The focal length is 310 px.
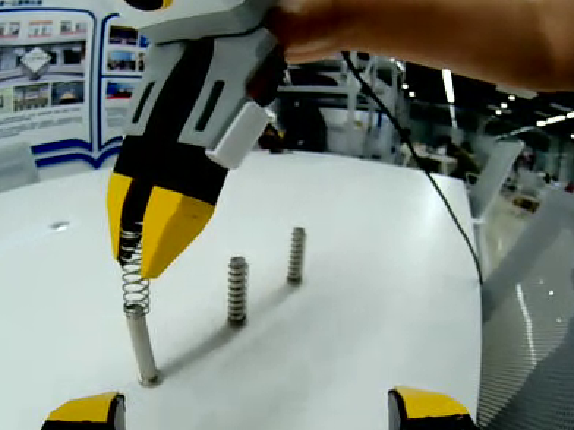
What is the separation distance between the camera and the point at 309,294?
298mm

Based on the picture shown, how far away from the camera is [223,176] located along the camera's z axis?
140 millimetres

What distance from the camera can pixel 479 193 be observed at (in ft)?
3.745

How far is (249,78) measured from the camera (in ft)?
0.413

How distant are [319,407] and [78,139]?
2.382m

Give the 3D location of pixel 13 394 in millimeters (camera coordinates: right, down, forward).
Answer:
(-181, 116, 120)

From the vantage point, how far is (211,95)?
131 millimetres

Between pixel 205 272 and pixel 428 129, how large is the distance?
15.856ft

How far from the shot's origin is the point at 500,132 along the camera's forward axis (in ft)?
12.847

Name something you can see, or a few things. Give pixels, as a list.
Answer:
- spring [132,277]

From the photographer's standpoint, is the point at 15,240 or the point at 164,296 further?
the point at 15,240

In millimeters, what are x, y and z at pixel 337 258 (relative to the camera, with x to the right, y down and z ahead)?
(64, 53, 387)

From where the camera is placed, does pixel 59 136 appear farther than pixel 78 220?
Yes

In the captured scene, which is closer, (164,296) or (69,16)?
(164,296)

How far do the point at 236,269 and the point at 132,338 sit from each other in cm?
9.2

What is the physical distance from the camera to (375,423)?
15.4 cm

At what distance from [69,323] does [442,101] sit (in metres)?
5.125

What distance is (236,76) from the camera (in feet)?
0.417
